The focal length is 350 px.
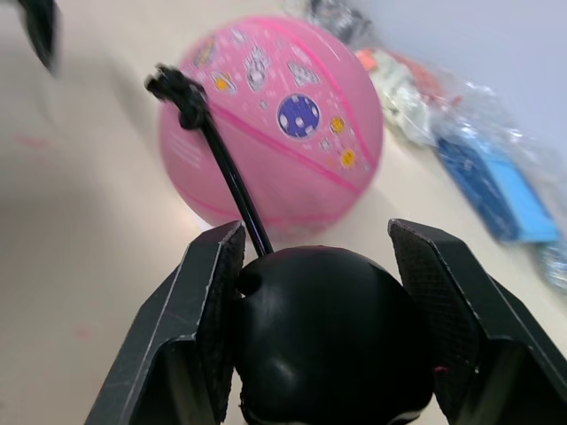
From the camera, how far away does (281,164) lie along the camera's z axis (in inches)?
8.32

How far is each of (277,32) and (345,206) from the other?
12.6cm

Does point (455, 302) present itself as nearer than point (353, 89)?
Yes

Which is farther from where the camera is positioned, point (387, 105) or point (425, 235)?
point (387, 105)

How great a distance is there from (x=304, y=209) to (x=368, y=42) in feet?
1.823

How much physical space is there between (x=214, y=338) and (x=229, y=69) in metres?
0.183

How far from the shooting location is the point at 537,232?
44.1 cm

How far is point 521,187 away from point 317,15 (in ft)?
1.554

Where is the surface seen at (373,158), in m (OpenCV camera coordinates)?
(0.063, -0.037, 0.246)

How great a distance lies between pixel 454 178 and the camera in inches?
20.23

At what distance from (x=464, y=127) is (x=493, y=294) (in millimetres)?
532

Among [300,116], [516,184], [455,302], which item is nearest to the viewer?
[455,302]

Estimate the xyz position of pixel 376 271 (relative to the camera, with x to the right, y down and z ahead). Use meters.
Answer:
(0.022, 0.015, 0.083)

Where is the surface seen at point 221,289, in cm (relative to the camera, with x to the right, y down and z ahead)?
(-1.4, 1.7, 7.4)

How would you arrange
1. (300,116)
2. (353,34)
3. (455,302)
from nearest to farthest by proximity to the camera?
(455,302), (300,116), (353,34)

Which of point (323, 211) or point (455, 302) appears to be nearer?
point (455, 302)

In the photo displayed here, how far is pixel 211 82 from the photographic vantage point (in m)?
0.210

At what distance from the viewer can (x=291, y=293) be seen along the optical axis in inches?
2.87

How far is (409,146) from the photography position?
53.0 cm

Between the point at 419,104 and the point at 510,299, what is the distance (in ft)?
1.650

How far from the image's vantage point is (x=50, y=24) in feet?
0.631

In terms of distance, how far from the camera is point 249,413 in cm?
6.7

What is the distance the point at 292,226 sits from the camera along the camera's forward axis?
9.49 inches
